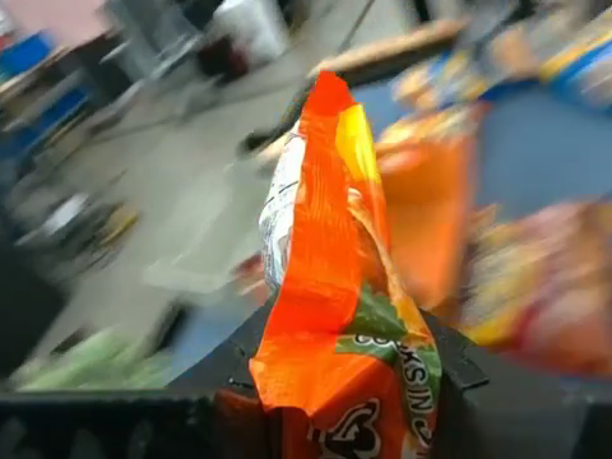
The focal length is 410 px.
(1) how far away is the surface at (x=94, y=301) from the crinkly wrapper near (x=347, y=318)
Measure in cm. Return JSON.
Solution: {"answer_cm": 260}
(2) How much further from the camera does the surface at (x=249, y=142) appear to be than the crinkly wrapper near (x=347, y=318)? Measure in cm. Return JSON.
Solution: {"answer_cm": 62}
(3) From the camera's point of view, which is nearer: the surface at (x=94, y=301) or the surface at (x=343, y=107)? Return JSON.
Solution: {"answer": "surface at (x=343, y=107)"}
(4) From this vantage point, how far off is the surface at (x=139, y=259)? Measure in cm. Return JSON.
Solution: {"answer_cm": 246}
(5) How much more remote from the camera is the surface at (x=199, y=119) than the surface at (x=311, y=347)? Measure in cm. Return JSON.
Solution: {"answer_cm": 372}
(6) How far back from the lens is the surface at (x=3, y=292)? Measure in cm. Return JSON.
Solution: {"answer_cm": 213}
